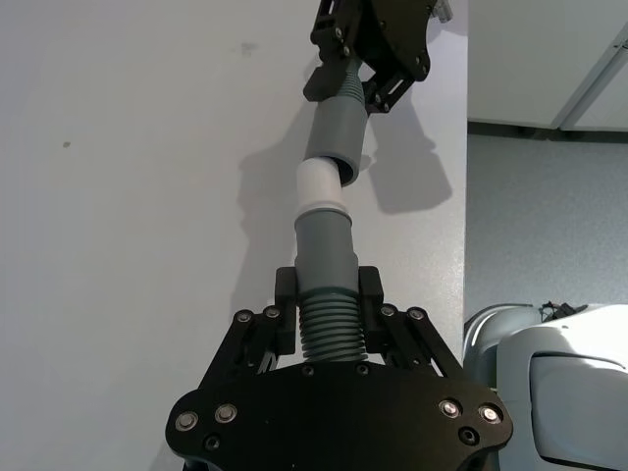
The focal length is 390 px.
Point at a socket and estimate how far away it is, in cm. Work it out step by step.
Position in the image: (340, 137)
Opposite edges: (314, 115), (365, 128)
Size in the image = sqrt((365 - 314)**2 + (128 - 115)**2) = 53 px
Real size ~ 2.9 cm
Distance = focal length * real size / size in the image = 390 * 2.9 / 53 = 21.3 cm
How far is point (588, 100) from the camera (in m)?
1.065
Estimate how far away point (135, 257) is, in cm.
25.4
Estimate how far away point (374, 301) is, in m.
0.161
